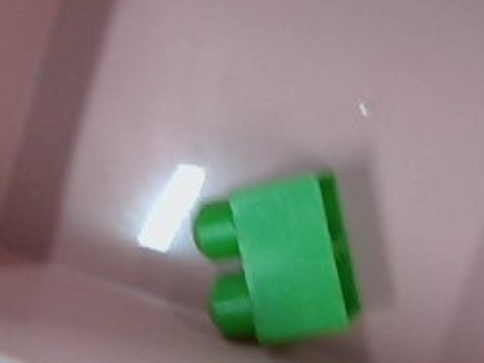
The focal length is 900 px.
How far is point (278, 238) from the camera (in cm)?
35.5
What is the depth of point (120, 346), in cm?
34.2
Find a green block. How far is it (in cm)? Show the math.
Position in the image: (292, 292)
Edge pixels: (259, 186), (292, 341)
Size in pixels = √((292 - 259)² + (341 - 186)²) = 158 px
Physical size ≈ 6.3 cm
Distance = focal length · physical size / size in pixels = 900 · 6.3 / 158 = 35.9 cm
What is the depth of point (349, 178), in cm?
38.3
